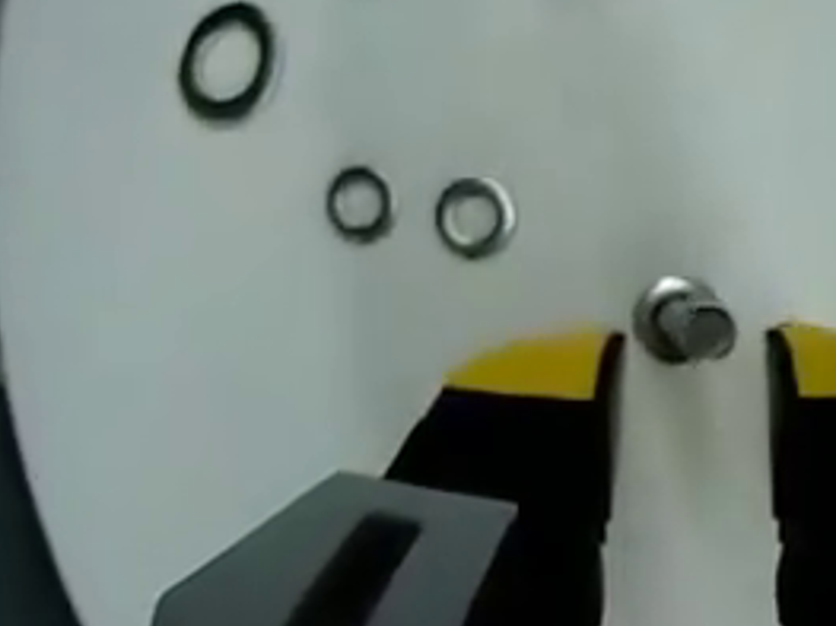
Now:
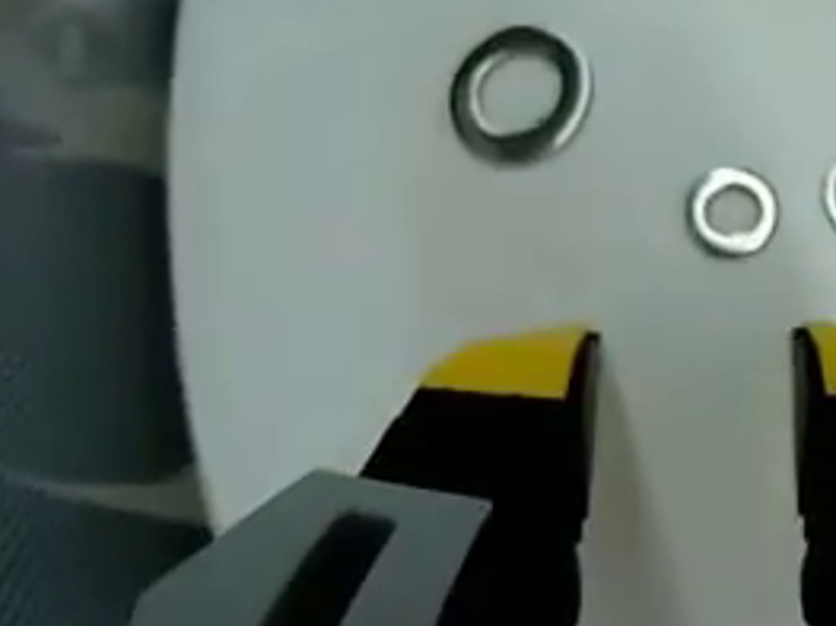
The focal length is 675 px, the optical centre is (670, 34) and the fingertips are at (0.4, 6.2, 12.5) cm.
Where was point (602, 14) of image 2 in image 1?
out of view
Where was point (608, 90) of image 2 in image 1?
[297, 71]
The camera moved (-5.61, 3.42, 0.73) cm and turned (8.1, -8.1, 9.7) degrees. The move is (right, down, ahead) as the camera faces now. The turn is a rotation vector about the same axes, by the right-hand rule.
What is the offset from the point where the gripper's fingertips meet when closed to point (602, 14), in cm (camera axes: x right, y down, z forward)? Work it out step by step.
In image 1: out of view, so can't triangulate
Depth ≈ 16.9 cm
Right of the camera = (x − centre x) × depth ÷ focal length = (602 − 670) × 16.9 ÷ 675 = -1.7 cm
Down from the camera = (y − centre y) × depth ÷ focal length = (14 − 34) × 16.9 ÷ 675 = -0.5 cm
From the fingertips = (right, down, depth) − fingertips = (-1.7, -0.5, 16.9) − (0.4, 6.2, 12.5) = (-2.1, -6.7, 4.4) cm
Between the fingers? no
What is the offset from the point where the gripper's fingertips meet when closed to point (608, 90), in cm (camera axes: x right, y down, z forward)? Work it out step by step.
In image 1: (297, 71)
Lens distortion: too large to triangulate
Depth ≈ 15.8 cm
Right of the camera = (x − centre x) × depth ÷ focal length = (608 − 670) × 15.8 ÷ 675 = -1.5 cm
Down from the camera = (y − centre y) × depth ÷ focal length = (90 − 34) × 15.8 ÷ 675 = 1.3 cm
From the fingertips = (right, down, depth) − fingertips = (-1.5, 1.3, 15.8) − (0.4, 6.2, 12.5) = (-1.9, -4.9, 3.3) cm
Between the fingers? no
